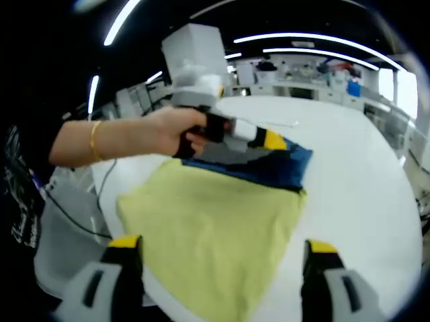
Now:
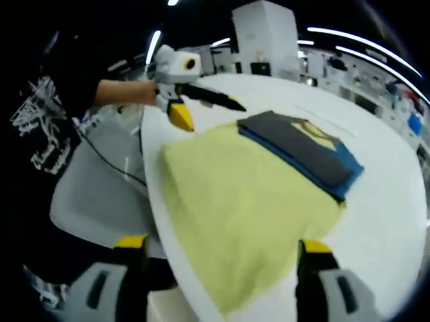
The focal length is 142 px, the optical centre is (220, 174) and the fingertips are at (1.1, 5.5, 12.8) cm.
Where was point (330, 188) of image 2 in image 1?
[284, 183]
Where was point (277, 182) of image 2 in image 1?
[230, 198]
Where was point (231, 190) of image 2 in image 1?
[189, 220]
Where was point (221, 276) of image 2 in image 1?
[210, 300]
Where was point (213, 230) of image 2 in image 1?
[186, 261]
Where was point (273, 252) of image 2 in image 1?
[250, 263]
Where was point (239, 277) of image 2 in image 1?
[229, 295]
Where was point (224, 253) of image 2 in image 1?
[203, 278]
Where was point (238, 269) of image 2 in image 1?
[225, 287]
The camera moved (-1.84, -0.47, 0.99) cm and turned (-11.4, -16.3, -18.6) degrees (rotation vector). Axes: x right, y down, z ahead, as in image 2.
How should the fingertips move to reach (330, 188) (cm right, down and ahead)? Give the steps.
Same point in image 1: (284, 183)
Lens distortion: too large to triangulate
Depth by eye ≈ 19.1 cm
Right of the camera ≈ 19.2 cm
Down from the camera ≈ 2.5 cm
From the fingertips = (right, down, depth) - fingertips = (19.2, 2.5, 19.1) - (1.1, 5.5, 12.8) = (18.1, -3.0, 6.3) cm
Would closing now pinch that exact spot? no
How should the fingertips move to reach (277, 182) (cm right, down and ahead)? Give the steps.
Same point in image 1: (230, 198)
Lens distortion: too large to triangulate
Depth by eye ≈ 22.8 cm
Right of the camera ≈ 9.8 cm
Down from the camera ≈ 1.5 cm
From the fingertips = (right, down, depth) - fingertips = (9.8, 1.5, 22.8) - (1.1, 5.5, 12.8) = (8.7, -4.0, 10.0) cm
Would closing now pinch that exact spot? no
